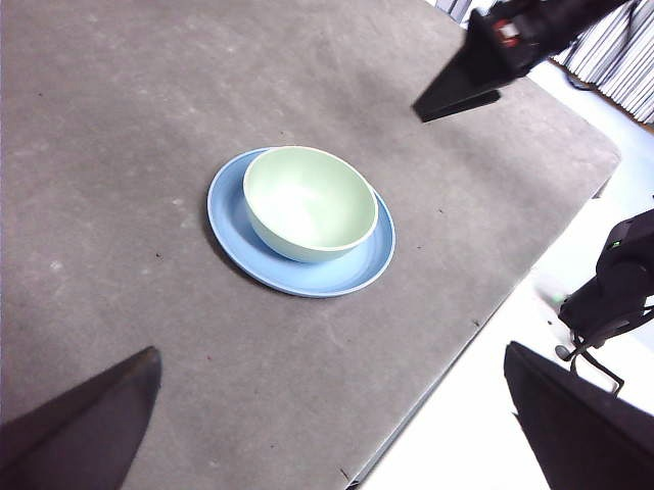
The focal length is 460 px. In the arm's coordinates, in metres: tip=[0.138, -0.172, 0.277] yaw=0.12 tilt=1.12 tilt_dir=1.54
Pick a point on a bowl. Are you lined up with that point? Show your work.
Bowl: pixel (312, 206)
Going straight down, the gripper lands: below the picture
Offset right in the picture ~ 0.044 m
Offset up in the picture ~ 0.324 m
Picture right, in the arm's axes = (cos(yaw), sin(yaw)) = (cos(0.12), sin(0.12)) = (0.993, 0.120)
Picture up, in the arm's axes = (-sin(yaw), cos(yaw)) = (-0.120, 0.993)
Move = offset right * picture right + offset up * picture up = 0.044 * (0.993, 0.120) + 0.324 * (-0.120, 0.993) = (0.005, 0.327) m
Target = tip + move = (0.138, -0.172) + (0.005, 0.327) = (0.143, 0.155) m
Distance to move = sqrt(0.005**2 + 0.327**2) = 0.327 m
Lined up (within 0.02 m)? 0.327 >= 0.02, so no
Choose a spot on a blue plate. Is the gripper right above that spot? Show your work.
Blue plate: pixel (353, 271)
Going straight down, the gripper lands: below the picture
Offset right in the picture ~ 0.089 m
Offset up in the picture ~ 0.241 m
Picture right, in the arm's axes = (cos(yaw), sin(yaw)) = (cos(0.12), sin(0.12)) = (0.993, 0.120)
Picture up, in the arm's axes = (-sin(yaw), cos(yaw)) = (-0.120, 0.993)
Move = offset right * picture right + offset up * picture up = 0.089 * (0.993, 0.120) + 0.241 * (-0.120, 0.993) = (0.059, 0.250) m
Target = tip + move = (0.138, -0.172) + (0.059, 0.250) = (0.197, 0.078) m
Distance to move = sqrt(0.059**2 + 0.250**2) = 0.257 m
Lined up (within 0.02 m)? 0.257 >= 0.02, so no
